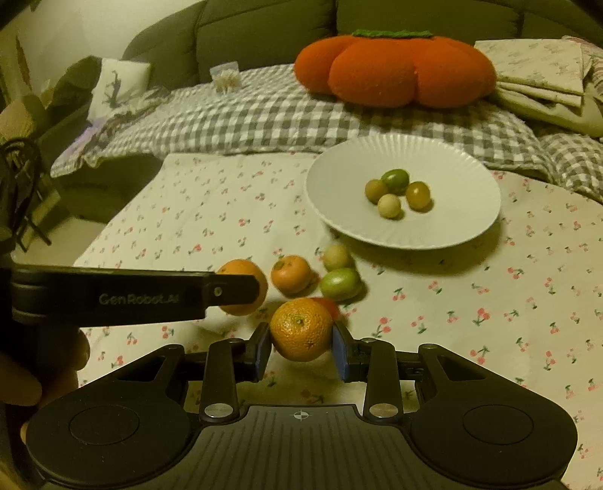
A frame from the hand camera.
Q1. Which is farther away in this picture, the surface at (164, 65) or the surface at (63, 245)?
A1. surface at (63, 245)

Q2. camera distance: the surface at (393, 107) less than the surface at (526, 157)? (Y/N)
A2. N

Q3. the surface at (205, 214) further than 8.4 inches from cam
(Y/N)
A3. Y

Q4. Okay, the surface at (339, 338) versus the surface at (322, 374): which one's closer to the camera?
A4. surface at (339, 338)

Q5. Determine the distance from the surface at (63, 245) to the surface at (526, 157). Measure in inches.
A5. 65.9

